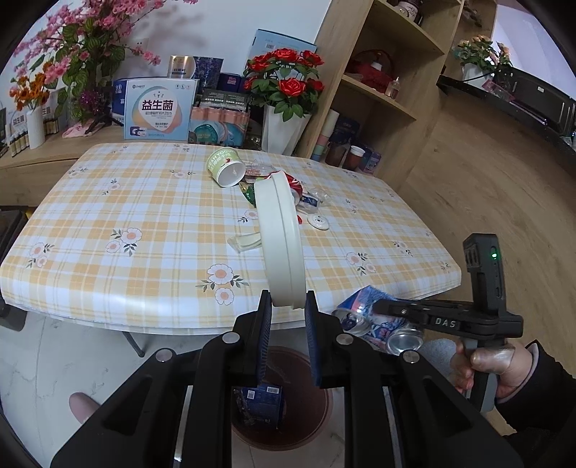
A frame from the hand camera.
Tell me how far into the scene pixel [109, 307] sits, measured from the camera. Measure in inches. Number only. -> 8.7
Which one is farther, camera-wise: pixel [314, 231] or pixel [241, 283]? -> pixel [314, 231]
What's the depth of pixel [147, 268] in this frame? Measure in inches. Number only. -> 11.1
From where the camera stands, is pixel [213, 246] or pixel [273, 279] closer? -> pixel [273, 279]
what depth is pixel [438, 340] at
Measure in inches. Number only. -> 15.0
